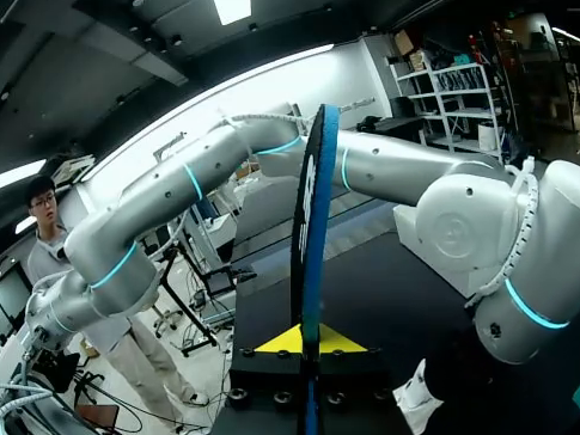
Point x=275, y=35 is more remote from the camera than point x=183, y=293 by 0.8 m.
Depth-wise, of point x=272, y=43 and point x=502, y=234, the nearer is point x=502, y=234.
Seen from the camera, point x=465, y=111 lies at a depth of 2.9 m.
The distance of point x=502, y=234 from point x=465, y=111 is about 4.1 m.
